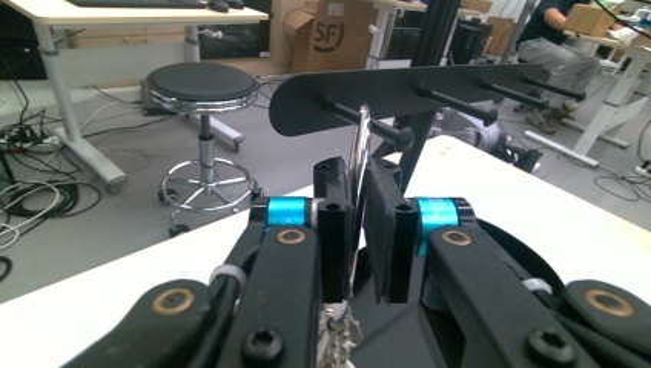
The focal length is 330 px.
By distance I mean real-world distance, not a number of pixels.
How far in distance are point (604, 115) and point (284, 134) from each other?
2719 mm

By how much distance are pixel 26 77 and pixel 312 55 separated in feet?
5.515

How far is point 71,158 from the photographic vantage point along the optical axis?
4.524ft

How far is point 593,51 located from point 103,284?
330.8cm

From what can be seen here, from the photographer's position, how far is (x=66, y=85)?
1.269m

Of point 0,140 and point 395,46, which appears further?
point 395,46

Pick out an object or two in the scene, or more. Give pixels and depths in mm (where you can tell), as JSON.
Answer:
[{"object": "black rack", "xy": [399, 88], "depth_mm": 161}, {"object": "thin silver key ring", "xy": [358, 144]}]

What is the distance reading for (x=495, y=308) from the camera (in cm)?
5.3

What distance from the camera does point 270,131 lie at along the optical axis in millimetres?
1913

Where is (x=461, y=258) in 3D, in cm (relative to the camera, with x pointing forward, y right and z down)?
(6.5, 2.6, 1.4)

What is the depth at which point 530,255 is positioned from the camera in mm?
323

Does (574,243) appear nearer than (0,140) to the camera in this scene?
Yes

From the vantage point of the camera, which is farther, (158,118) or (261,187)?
(158,118)

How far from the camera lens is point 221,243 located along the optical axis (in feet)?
1.076

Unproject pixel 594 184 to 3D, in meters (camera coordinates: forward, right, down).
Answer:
(2.006, 1.635, 0.006)

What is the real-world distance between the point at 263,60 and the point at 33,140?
5.281 ft

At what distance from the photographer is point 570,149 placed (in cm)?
232.3

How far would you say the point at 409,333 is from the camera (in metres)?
0.262
